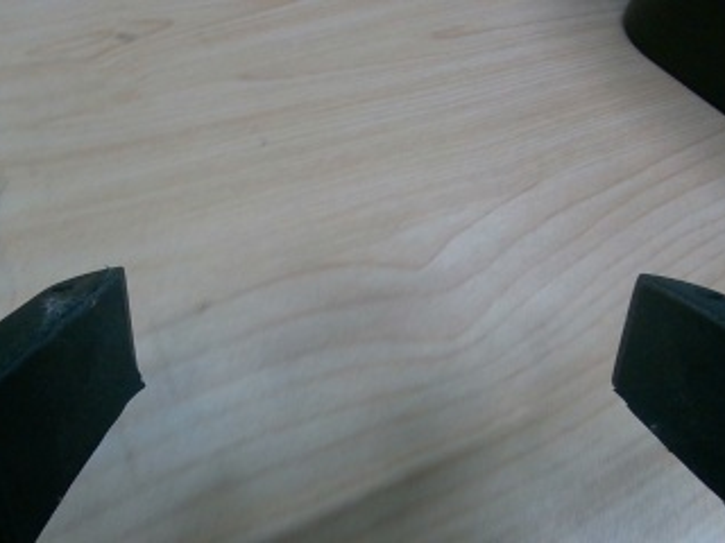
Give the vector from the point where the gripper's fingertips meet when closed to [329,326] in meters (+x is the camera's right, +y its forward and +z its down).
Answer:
(-0.011, 0.028, 0.008)

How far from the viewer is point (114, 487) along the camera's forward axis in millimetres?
114

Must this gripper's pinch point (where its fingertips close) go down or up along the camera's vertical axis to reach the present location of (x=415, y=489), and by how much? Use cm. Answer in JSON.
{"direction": "down", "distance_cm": 4.6}

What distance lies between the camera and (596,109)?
20.7cm

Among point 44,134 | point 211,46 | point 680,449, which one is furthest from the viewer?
point 211,46

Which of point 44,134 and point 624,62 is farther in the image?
point 624,62

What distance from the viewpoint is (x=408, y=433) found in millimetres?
128

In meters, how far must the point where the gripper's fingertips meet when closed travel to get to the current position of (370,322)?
0.031

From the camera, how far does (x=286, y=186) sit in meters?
0.169

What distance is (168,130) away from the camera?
0.180 m

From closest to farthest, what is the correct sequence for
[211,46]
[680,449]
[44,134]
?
[680,449]
[44,134]
[211,46]

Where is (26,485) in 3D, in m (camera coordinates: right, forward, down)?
(-0.043, 0.059, 0.027)

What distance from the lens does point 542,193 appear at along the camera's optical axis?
0.583ft

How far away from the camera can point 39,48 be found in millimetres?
200

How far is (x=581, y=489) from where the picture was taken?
124 millimetres

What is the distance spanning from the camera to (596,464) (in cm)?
12.8

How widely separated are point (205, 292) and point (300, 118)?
0.272ft

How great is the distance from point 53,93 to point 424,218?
15.3 centimetres

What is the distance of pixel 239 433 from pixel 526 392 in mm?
78

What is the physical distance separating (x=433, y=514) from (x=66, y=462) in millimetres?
83

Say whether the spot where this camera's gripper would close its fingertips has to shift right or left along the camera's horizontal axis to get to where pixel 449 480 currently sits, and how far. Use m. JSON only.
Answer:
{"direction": "right", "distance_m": 0.020}

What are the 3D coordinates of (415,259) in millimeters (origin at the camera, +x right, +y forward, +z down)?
(16, 158, -4)

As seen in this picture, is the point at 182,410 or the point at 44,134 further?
the point at 44,134

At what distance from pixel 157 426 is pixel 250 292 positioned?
4.5 cm

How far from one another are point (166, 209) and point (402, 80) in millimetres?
111

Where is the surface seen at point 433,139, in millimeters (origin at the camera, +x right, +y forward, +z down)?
(27, 189, -50)
